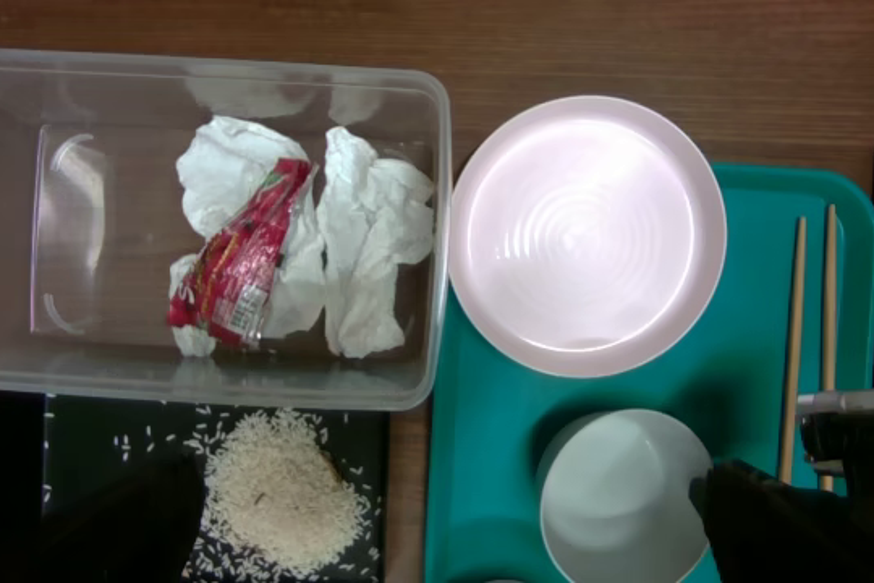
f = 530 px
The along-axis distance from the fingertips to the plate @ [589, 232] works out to 28.1cm.
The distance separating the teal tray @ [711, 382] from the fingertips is 34.0cm.
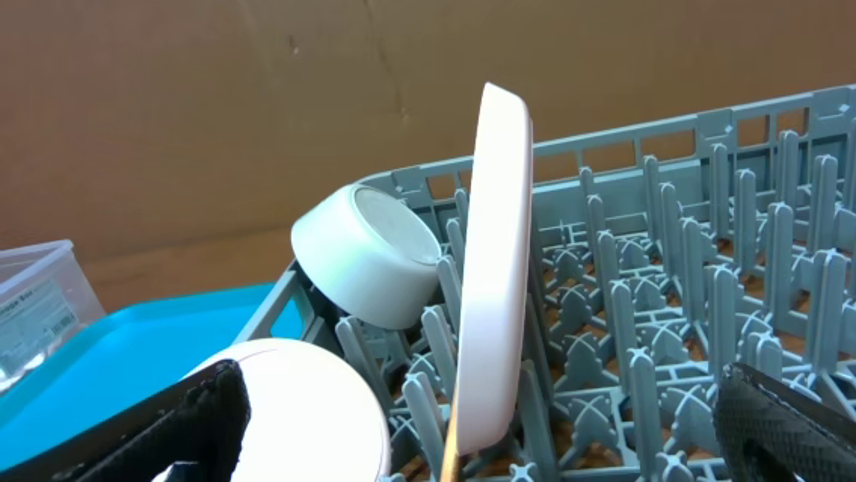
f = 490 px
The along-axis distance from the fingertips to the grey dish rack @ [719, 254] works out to 28.8cm.
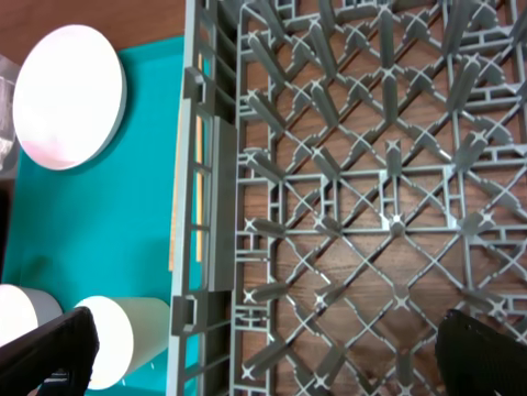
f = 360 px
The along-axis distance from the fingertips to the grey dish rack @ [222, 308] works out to 19.3cm.
